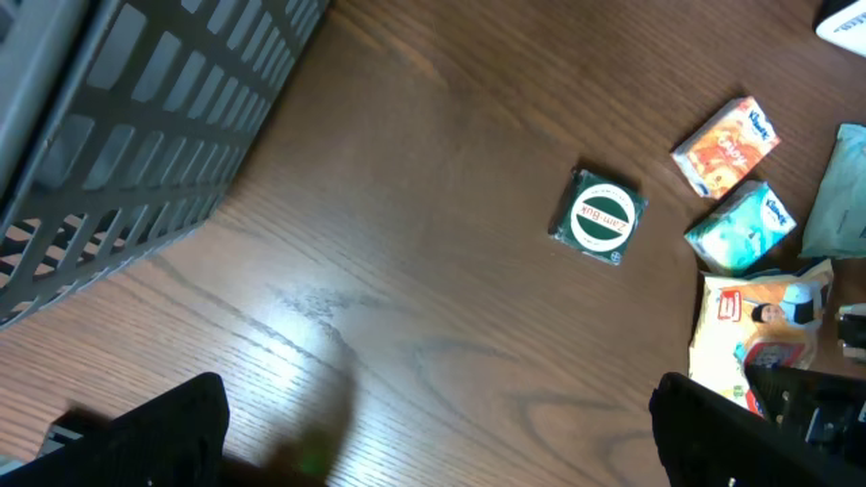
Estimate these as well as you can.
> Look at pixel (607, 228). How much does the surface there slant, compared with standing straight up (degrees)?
88 deg.
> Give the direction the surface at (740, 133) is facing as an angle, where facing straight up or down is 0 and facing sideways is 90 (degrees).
1 deg.
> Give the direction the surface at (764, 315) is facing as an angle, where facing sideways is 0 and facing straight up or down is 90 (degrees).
83 deg.
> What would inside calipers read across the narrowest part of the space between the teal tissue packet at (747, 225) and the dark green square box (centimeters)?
5.0cm.
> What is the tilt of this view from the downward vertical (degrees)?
8 deg.
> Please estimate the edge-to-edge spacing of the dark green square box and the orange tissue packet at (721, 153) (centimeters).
4.4cm.
